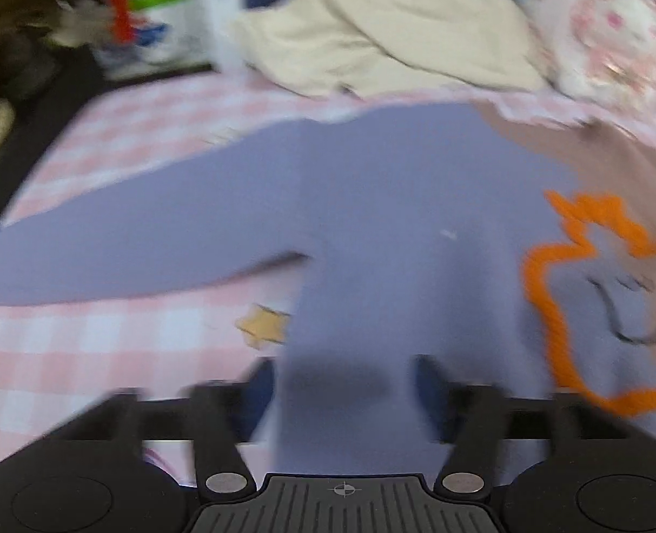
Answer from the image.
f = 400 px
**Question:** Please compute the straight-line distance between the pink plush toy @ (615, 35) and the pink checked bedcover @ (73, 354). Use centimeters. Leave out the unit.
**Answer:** 56.6

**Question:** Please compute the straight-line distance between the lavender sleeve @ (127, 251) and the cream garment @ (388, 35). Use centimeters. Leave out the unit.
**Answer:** 32.6

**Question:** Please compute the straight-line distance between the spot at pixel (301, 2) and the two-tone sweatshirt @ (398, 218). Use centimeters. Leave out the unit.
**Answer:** 29.7

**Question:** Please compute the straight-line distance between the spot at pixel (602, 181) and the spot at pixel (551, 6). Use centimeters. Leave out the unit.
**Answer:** 25.1

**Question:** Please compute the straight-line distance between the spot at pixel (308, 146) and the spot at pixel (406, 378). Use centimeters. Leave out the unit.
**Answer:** 18.0

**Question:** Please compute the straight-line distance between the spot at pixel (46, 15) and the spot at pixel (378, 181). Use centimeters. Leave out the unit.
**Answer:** 51.0

